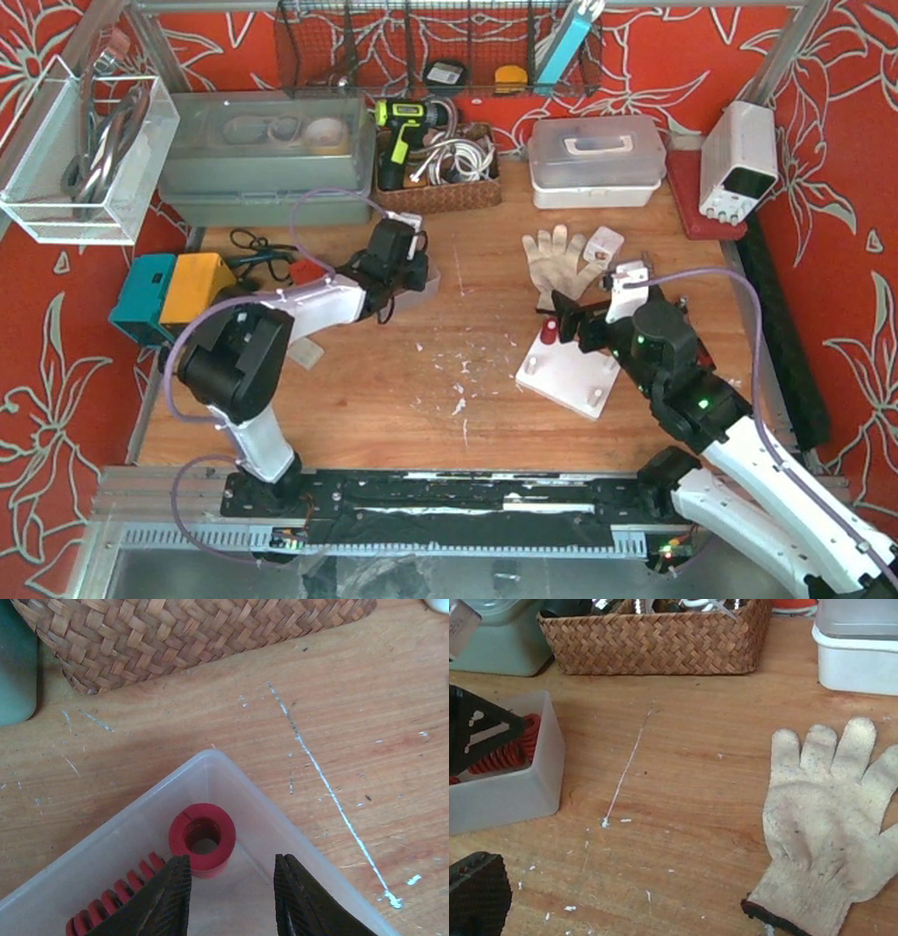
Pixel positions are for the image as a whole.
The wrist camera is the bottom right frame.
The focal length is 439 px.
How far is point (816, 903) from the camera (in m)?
0.31
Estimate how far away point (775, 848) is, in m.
0.35
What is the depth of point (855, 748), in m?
0.41
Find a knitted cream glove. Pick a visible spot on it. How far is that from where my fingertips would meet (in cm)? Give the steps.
Where the fingertips would meet: at (712, 870), depth ~ 9.6 cm
Knitted cream glove: at (836, 825), depth ~ 35.5 cm
Forward = object depth - fingertip depth = 35.5 - 9.6 = 25.9 cm
Right of the fingertips ~ 10.3 cm
Down from the fingertips ~ 5.2 cm
Distance = sqrt(forward**2 + right**2 + down**2) = sqrt(25.9**2 + 10.3**2 + 5.2**2) = 28.4 cm
